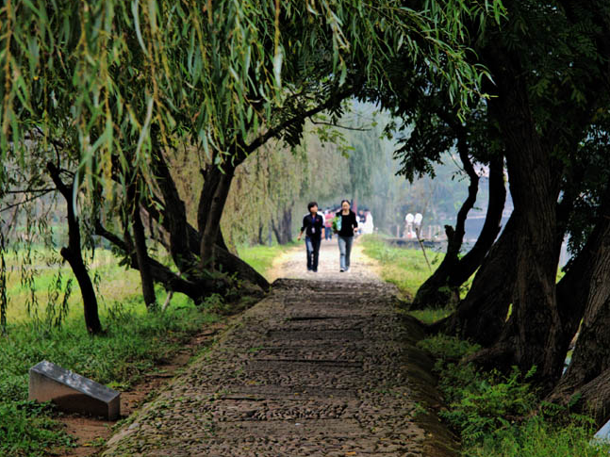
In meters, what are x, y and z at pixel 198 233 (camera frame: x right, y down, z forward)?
(-2.02, 0.09, 29.24)

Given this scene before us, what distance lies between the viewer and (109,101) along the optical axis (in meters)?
7.35

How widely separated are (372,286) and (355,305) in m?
6.08

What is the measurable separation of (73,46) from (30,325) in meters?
17.0

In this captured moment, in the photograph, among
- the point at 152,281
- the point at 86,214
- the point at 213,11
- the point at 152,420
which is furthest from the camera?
the point at 152,281

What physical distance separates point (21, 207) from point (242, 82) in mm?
12669

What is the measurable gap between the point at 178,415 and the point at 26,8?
7.87 metres

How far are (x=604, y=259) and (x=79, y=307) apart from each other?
62.1ft

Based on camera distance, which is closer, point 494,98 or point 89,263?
point 494,98

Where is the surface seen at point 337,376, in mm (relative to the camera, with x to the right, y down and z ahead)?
(343, 1537, 16003)

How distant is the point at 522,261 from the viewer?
50.3 ft

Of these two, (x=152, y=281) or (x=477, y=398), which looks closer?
(x=477, y=398)

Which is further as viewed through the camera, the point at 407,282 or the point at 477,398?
the point at 407,282

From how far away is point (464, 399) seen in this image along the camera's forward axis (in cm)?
1379

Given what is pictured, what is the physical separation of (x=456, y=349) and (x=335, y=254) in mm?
37440

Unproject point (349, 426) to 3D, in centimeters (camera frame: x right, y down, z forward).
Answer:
(36, 159, 1241)

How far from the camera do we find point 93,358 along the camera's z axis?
59.8ft

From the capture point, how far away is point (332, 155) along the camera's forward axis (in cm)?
5721

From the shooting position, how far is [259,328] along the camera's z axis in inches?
844

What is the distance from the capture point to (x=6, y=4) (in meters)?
5.14

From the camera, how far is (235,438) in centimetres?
1171

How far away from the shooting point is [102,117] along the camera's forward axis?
6452mm

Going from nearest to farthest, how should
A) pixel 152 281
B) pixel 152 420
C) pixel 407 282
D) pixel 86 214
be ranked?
pixel 152 420 → pixel 86 214 → pixel 152 281 → pixel 407 282
